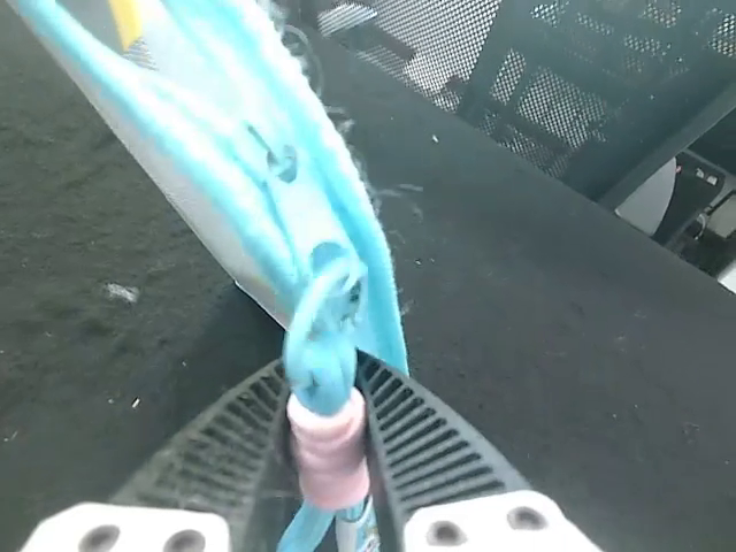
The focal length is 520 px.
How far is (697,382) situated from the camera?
0.31m

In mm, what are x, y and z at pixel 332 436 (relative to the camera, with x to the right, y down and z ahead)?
(-6, 34, 107)

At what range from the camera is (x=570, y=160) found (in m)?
0.49

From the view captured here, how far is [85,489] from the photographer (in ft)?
0.67

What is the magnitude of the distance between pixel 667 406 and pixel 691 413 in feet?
0.05

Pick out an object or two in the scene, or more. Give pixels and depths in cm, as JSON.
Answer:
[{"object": "pink bead", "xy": [328, 442], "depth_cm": 10.8}]

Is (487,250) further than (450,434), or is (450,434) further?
(487,250)

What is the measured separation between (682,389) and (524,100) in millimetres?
306

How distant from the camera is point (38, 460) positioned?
0.21 meters

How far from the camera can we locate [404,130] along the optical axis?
0.43m

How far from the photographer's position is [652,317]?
1.113 feet

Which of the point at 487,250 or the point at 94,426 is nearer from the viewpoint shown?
the point at 94,426

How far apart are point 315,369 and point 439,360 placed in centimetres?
18.5

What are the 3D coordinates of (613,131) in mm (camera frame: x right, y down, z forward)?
(219, -122, 454)

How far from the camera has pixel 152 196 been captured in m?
0.31

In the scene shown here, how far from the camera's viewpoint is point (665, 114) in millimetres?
417

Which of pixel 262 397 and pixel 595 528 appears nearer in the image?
pixel 262 397

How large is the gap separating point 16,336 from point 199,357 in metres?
0.08
